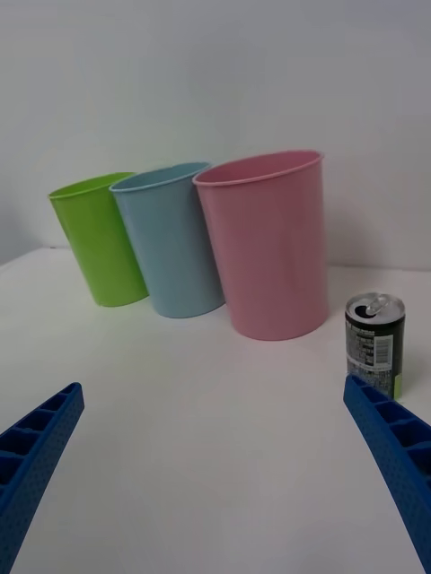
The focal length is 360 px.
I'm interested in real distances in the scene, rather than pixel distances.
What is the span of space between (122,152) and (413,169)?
57.2 centimetres

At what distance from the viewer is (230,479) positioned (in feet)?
1.043

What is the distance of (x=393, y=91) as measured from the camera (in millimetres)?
464

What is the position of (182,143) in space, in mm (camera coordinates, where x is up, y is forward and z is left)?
(283, 678, 56)

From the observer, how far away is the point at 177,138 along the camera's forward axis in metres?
0.680

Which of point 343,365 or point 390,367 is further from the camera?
point 343,365

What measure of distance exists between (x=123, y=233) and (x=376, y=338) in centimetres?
45.3

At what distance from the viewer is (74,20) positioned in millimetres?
672

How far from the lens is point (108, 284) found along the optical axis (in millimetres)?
658

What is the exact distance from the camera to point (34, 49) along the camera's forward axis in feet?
2.501

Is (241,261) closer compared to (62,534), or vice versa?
(62,534)

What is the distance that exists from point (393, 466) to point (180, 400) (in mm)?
344

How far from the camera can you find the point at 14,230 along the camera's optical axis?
1.239 m

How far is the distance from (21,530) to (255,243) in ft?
1.187

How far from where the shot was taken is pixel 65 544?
0.296m

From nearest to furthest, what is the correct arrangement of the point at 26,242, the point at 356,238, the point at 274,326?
the point at 274,326, the point at 356,238, the point at 26,242

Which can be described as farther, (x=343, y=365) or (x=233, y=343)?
(x=233, y=343)

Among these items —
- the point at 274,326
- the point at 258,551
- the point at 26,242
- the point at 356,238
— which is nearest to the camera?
the point at 258,551

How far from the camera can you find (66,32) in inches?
27.36

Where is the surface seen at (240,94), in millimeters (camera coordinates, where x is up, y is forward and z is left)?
(320, 573, -46)

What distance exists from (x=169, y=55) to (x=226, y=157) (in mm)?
198

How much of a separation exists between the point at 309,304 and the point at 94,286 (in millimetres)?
406

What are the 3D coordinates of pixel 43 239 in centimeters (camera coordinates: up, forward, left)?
(16.6, 116.5, 55.8)
